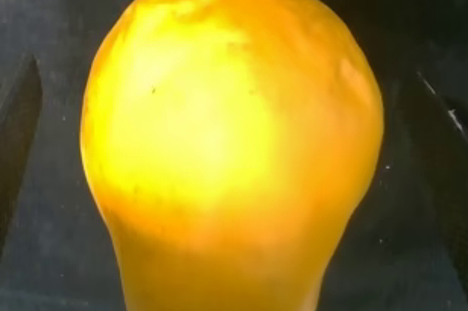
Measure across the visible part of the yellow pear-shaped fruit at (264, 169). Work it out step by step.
True span ≈ 5.8 cm
Edges: (84, 169), (374, 169)
Span in pixels = 374 − 84 = 290 px
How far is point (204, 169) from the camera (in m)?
0.08
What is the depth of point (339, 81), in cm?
9.3
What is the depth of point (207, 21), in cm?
9.0
